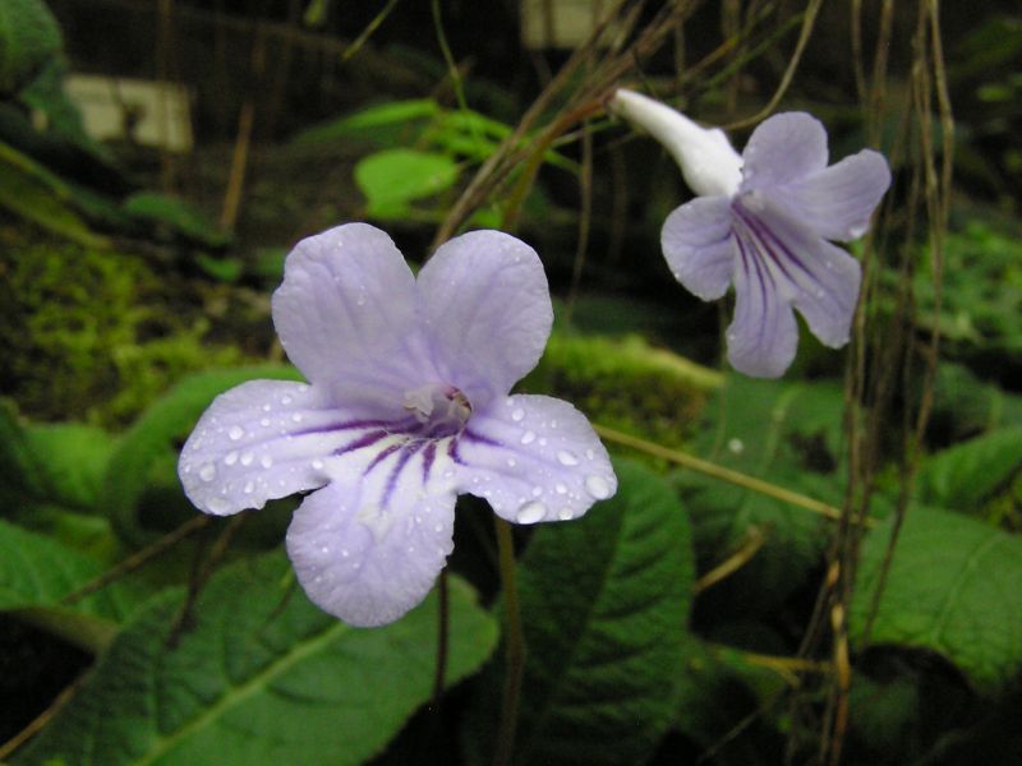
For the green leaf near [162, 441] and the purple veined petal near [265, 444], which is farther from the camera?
the green leaf
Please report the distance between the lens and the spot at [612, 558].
17 cm
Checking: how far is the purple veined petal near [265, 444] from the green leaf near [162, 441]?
6 cm
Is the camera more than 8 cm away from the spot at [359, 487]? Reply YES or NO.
YES
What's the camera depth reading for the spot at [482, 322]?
12 cm
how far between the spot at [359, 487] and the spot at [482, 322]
2 cm
